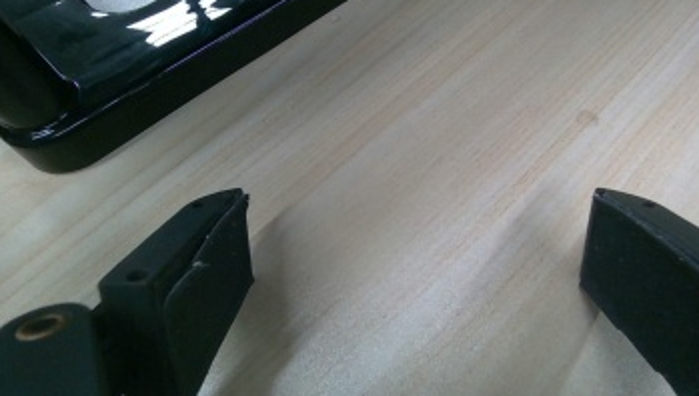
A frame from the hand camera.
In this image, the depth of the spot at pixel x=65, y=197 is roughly 4.6 in.
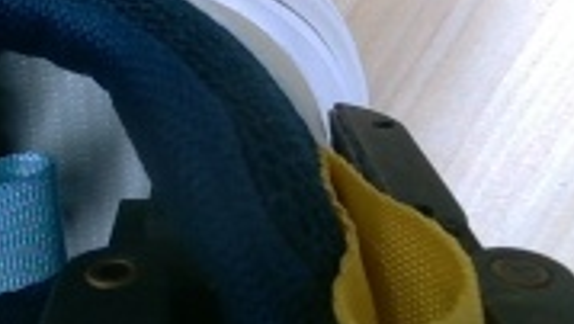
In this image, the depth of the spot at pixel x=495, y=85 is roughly 7.5 in.
